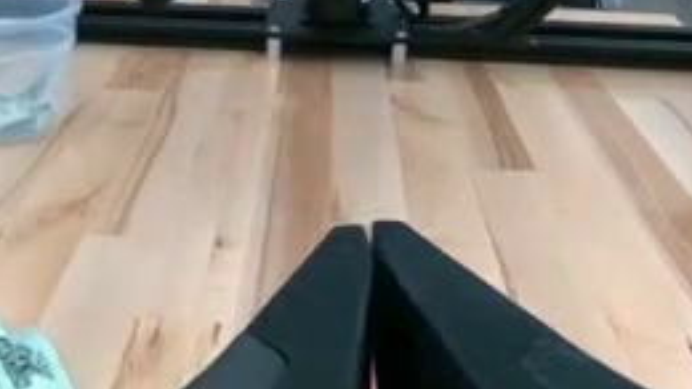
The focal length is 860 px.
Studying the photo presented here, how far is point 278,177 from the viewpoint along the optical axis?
1.785ft

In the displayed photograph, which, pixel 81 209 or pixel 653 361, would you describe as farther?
pixel 81 209

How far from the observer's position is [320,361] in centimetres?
7.0

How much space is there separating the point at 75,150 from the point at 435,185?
0.233 metres

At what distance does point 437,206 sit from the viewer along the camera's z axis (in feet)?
1.716

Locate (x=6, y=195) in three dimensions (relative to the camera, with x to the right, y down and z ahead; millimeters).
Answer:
(-198, 1, 493)

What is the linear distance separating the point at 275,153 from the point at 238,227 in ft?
0.332

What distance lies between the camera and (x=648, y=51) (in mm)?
790

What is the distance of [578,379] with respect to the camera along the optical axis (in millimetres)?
68

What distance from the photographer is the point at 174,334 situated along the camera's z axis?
15.57 inches

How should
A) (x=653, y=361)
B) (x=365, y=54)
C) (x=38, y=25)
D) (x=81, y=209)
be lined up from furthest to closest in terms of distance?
(x=365, y=54)
(x=38, y=25)
(x=81, y=209)
(x=653, y=361)

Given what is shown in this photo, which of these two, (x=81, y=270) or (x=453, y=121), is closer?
(x=81, y=270)

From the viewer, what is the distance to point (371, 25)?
76.3cm

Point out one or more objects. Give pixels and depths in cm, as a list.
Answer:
- black frame rail (200, 27): 76.0 cm

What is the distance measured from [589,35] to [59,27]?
490mm

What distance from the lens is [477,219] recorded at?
1.684ft

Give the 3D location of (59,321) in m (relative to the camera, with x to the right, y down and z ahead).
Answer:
(-0.132, 0.058, 0.396)

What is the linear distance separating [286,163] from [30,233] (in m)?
0.170
